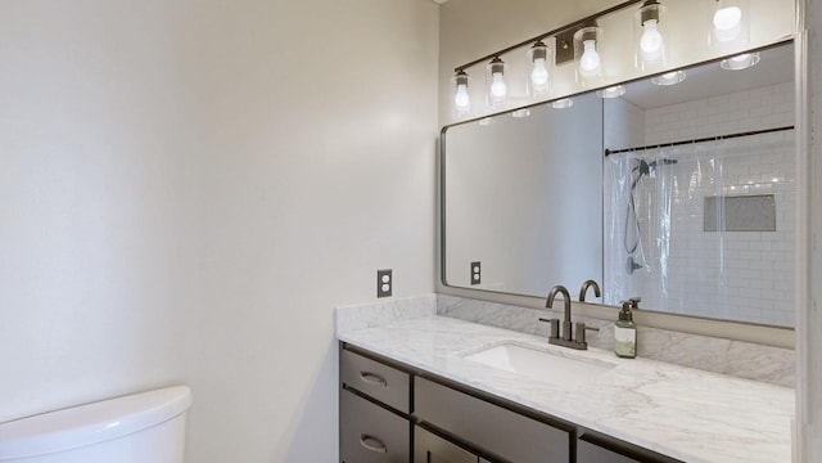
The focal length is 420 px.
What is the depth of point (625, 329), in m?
1.437
